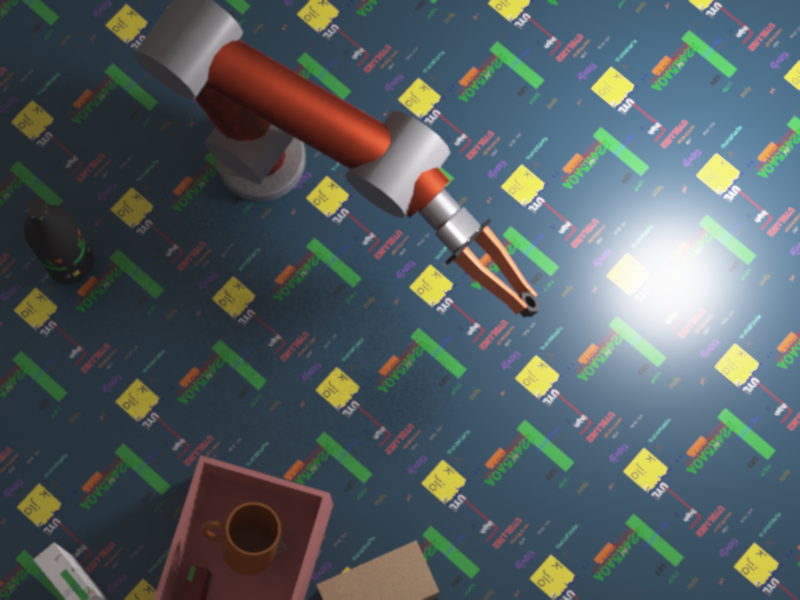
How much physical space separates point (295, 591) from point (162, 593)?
194mm

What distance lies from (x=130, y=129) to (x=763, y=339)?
1051 mm

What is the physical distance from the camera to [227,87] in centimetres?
298.2

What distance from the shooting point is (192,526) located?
10.431 ft

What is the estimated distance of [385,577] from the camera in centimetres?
312.1

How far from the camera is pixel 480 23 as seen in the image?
3.394m

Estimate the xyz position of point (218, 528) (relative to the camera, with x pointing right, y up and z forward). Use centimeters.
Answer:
(-26.4, -33.2, 305.9)

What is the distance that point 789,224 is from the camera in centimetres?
331.2

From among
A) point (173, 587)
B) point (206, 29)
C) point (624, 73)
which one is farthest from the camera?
point (624, 73)

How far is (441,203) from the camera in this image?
306.4 centimetres

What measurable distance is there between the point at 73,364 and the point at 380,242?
0.514m

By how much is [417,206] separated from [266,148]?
0.883 feet

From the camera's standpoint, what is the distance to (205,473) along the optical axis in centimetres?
315.7

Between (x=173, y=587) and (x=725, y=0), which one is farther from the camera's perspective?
(x=725, y=0)

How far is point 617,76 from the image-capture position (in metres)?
3.372

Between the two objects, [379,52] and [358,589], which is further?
[379,52]

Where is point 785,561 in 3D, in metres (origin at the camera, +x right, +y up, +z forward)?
(0.583, -0.396, 3.188)

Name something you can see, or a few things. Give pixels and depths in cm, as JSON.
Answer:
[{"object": "box", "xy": [385, 578], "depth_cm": 312.1}, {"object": "mug", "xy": [247, 537], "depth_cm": 315.2}]
